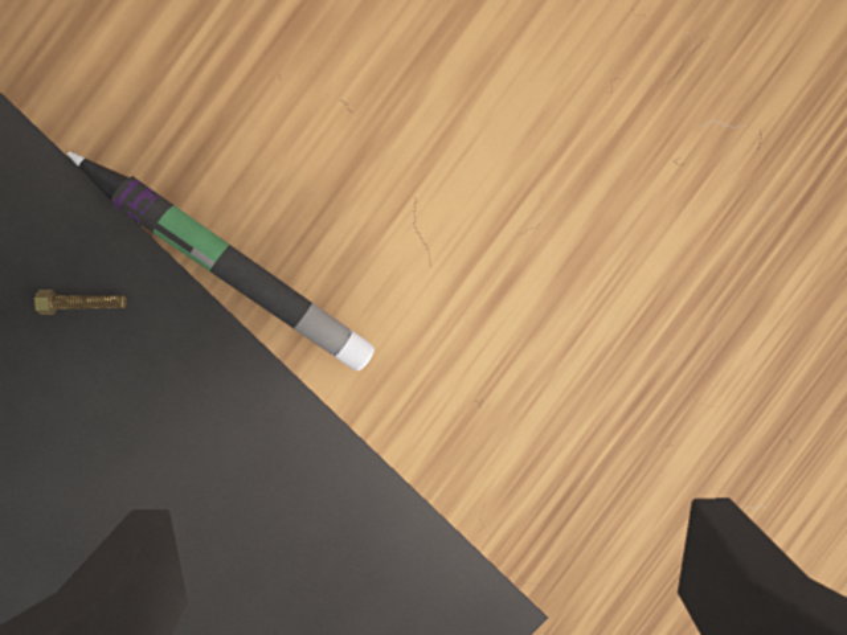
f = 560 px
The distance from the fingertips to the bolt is 0.130 m.
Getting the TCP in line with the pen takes 0.057 m left and 0.035 m up.
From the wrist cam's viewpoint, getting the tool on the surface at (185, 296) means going up.
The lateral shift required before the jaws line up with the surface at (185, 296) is 0.073 m left.
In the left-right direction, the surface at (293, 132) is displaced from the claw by 0.040 m left.
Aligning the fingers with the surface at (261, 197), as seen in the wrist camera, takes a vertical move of 0.052 m up.
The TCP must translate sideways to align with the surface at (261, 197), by 0.050 m left.
